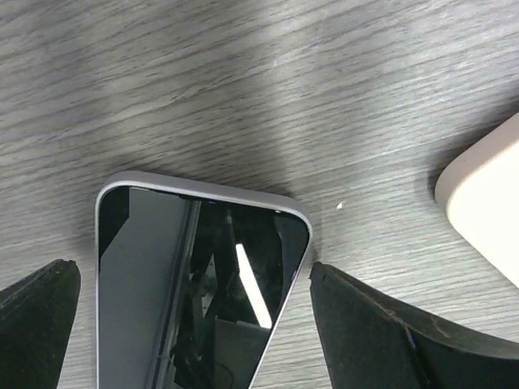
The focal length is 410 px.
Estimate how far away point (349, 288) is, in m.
0.111
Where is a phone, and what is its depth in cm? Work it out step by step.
Pixel: (198, 261)
Opposite edges: (96, 288), (278, 319)
Size in pixels = sqrt((278 - 96)^2 + (319 - 288)^2) = 185 px
True size: about 7.1 cm
Depth = focal length * true size / size in pixels = 410 * 7.1 / 185 = 15.7 cm
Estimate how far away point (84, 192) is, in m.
0.141
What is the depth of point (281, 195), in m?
0.136
